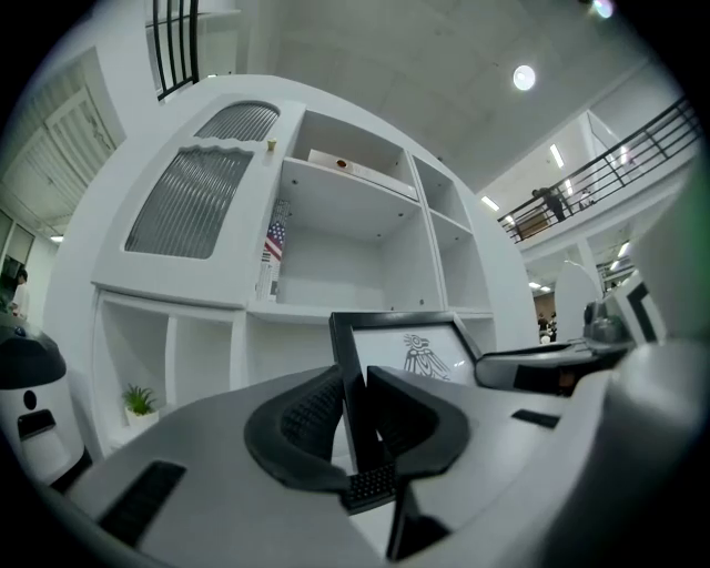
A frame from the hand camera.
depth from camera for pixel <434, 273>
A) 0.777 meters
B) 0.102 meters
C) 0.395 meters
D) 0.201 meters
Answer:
C) 0.395 meters
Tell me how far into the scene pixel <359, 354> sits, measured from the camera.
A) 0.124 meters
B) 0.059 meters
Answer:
A) 0.124 meters
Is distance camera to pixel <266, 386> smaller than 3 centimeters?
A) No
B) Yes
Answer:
A) No
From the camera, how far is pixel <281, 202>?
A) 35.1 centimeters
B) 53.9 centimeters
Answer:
A) 35.1 centimeters
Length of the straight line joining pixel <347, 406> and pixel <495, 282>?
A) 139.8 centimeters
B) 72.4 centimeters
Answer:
A) 139.8 centimeters
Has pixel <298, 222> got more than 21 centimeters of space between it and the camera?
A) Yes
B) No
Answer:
A) Yes
